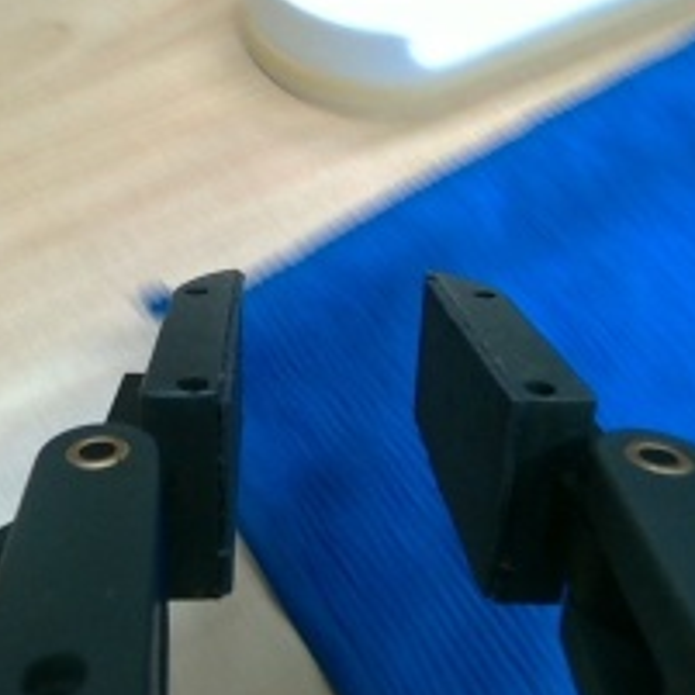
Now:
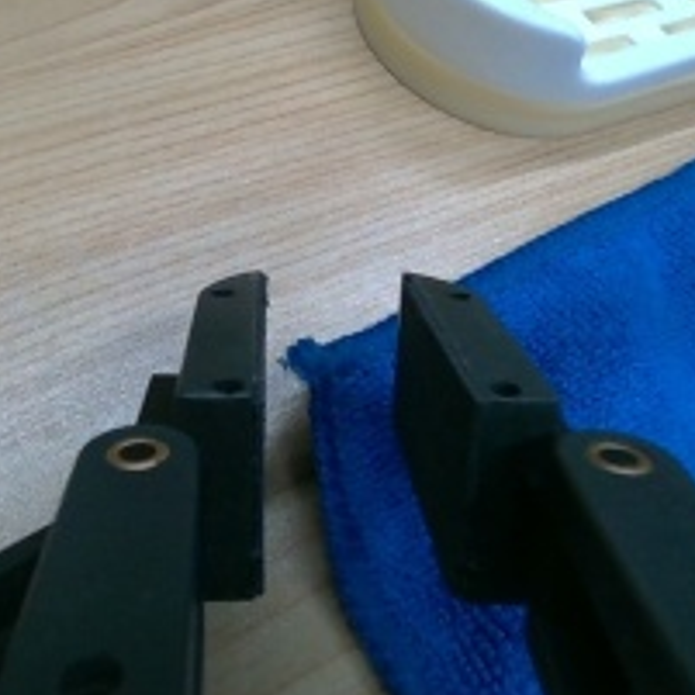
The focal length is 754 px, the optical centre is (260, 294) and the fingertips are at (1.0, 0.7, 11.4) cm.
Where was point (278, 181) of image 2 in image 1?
[182, 179]
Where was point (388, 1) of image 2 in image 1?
[257, 23]
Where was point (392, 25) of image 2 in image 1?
[263, 42]
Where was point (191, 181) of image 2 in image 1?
[107, 190]
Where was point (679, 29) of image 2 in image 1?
[519, 7]
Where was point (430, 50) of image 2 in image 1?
[293, 57]
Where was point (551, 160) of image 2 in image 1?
[412, 135]
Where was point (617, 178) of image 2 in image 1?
[474, 142]
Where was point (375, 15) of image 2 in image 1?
[251, 35]
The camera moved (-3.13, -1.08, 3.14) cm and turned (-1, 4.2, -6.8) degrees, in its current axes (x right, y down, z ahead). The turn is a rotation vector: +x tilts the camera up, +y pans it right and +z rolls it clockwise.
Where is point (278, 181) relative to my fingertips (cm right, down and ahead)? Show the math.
Same point in image 1: (182, 179)
Lens distortion: small
Without the rotation = (182, 179) rotated by (1, -4.2, 6.8) degrees = (141, 152)
Parallax in x = 141 - 278 = -137 px
Pixels from centre = 141 - 260 = -119 px
Depth = (focal length * move right - pixels from centre * move ahead) / parallax = (754 * (-3.13) - (-119) * 3.14) / (-137) = (-2360.02 - (-373.66)) / (-137) = -1986.36 / (-137) = 14.5 cm
Right of the camera = (x - centre x) * depth / focal length = (278 - 260) * 14.5 / 754 = 0.3 cm
Down from the camera = (y - centre y) * depth / focal length = (181 - 294) * 14.5 / 754 = -2.2 cm
Offset = (right, down, depth) - fingertips = (0.3, -2.2, 14.5) - (1.0, 0.7, 11.4) = (-0.7, -2.9, 3.1) cm
If I closed now, would that point be between the fingertips? no
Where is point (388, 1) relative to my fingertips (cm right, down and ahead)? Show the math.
Same point in image 1: (257, 23)
Lens distortion: small
Without the rotation = (257, 23) rotated by (1, -4.2, 6.8) degrees = (235, 6)
Parallax in x = 235 - 388 = -153 px
Pixels from centre = 235 - 260 = -25 px
Depth = (focal length * move right - pixels from centre * move ahead) / parallax = (754 * (-3.13) - (-25) * 3.14) / (-153) = (-2360.02 - (-78.5)) / (-153) = -2281.52 / (-153) = 14.9 cm
Right of the camera = (x - centre x) * depth / focal length = (388 - 260) * 14.9 / 754 = 2.5 cm
Down from the camera = (y - centre y) * depth / focal length = (1 - 294) * 14.9 / 754 = -5.8 cm
Offset = (right, down, depth) - fingertips = (2.5, -5.8, 14.9) - (1.0, 0.7, 11.4) = (1.5, -6.5, 3.5) cm
If I closed now, would that point be between the fingertips? no
